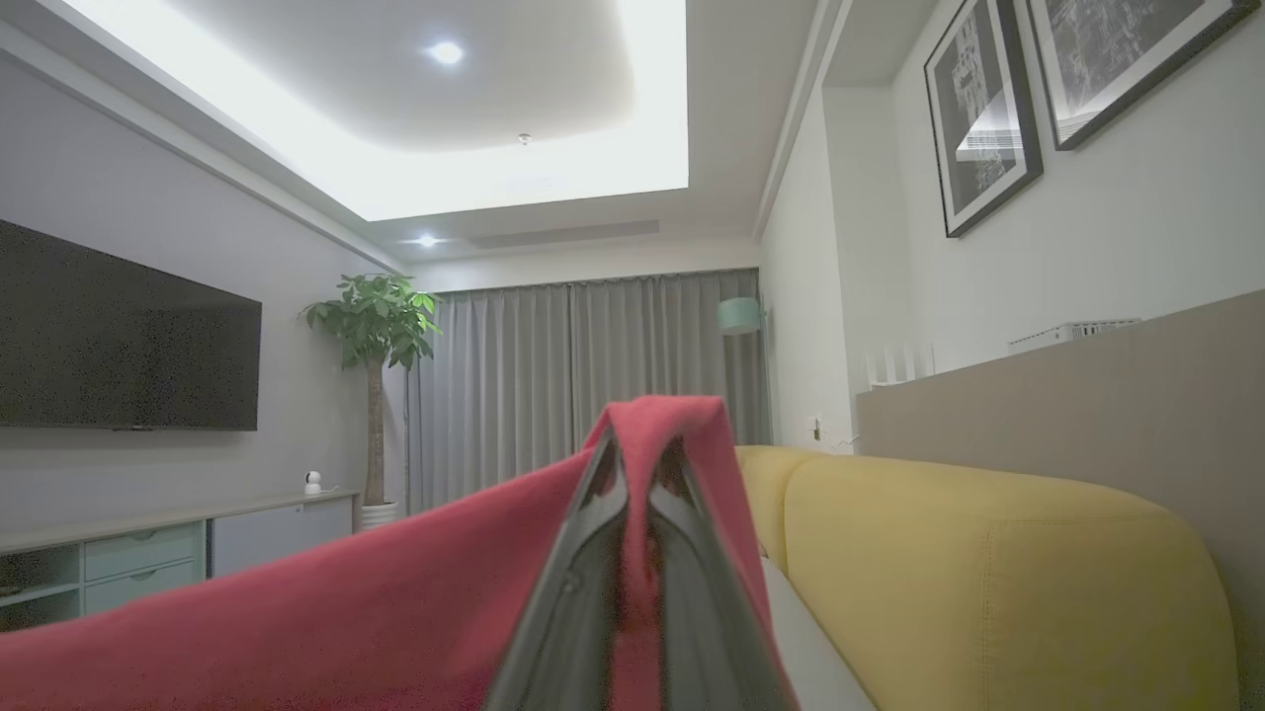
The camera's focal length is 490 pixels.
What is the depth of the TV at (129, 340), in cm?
206.9
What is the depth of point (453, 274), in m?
4.161
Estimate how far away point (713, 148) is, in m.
2.786
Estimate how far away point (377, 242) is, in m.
3.886
